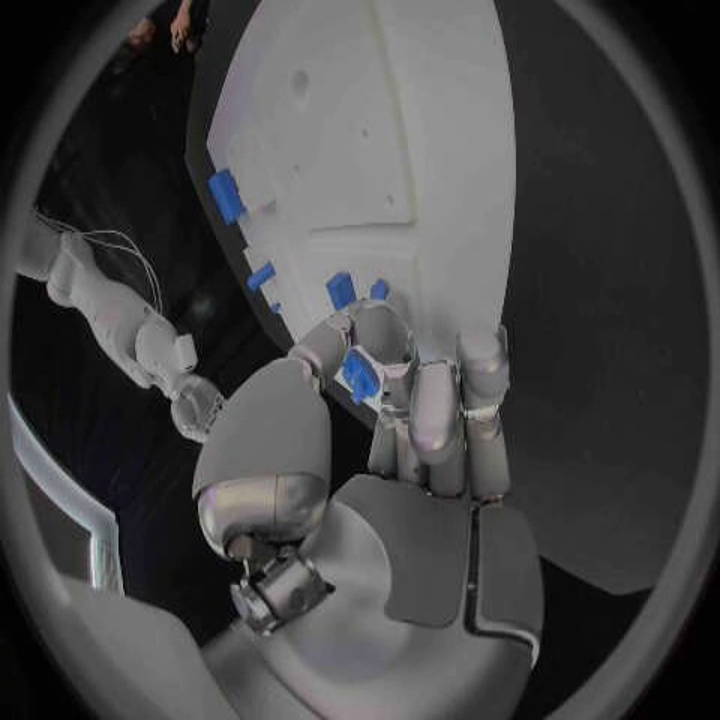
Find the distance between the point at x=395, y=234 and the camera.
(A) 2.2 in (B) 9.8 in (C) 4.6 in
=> (C)
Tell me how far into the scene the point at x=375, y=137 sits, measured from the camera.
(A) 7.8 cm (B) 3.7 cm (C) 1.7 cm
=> (A)
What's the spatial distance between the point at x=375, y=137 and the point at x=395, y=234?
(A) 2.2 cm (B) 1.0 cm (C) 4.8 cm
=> (C)
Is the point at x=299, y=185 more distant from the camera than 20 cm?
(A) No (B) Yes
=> (A)
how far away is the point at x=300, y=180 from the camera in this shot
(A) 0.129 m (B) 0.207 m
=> (A)
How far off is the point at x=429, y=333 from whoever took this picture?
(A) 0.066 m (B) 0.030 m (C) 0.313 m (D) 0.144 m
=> (D)
